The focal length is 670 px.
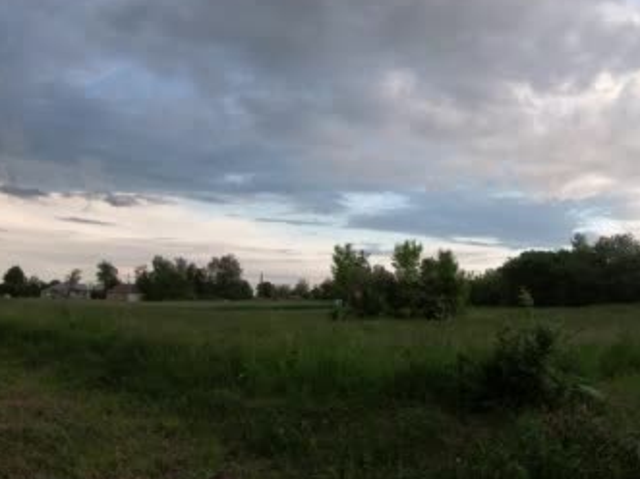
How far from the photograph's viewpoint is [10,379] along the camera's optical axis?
39.9ft

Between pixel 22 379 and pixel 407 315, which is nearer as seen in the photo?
pixel 22 379

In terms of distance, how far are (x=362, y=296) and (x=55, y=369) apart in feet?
103

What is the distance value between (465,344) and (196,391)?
4.47 metres

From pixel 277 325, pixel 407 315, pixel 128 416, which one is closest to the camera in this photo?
pixel 128 416

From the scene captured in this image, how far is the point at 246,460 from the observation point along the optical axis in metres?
7.05

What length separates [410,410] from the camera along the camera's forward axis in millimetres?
7896

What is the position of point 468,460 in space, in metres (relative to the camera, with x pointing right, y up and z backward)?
(1.36, -2.01, -6.06)

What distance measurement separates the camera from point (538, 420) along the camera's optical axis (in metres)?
6.75

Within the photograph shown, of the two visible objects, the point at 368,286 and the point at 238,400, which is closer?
the point at 238,400

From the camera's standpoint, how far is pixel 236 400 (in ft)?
30.2

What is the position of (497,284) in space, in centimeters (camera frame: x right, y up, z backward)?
(2005, -514, -7410)

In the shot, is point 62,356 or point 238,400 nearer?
point 238,400

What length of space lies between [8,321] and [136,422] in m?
13.5

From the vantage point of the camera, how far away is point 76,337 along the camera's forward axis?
1570 centimetres

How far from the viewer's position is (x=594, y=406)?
779 cm

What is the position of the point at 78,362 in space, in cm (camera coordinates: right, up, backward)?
(-470, -240, -1352)

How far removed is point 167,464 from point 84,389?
4.94 meters

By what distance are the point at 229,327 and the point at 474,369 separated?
12.2 meters

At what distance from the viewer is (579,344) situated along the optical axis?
12309 millimetres

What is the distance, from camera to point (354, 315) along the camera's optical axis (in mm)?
41669

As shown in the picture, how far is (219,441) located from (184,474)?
1.26 m

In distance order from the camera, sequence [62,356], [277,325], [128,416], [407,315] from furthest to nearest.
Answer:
[407,315]
[277,325]
[62,356]
[128,416]
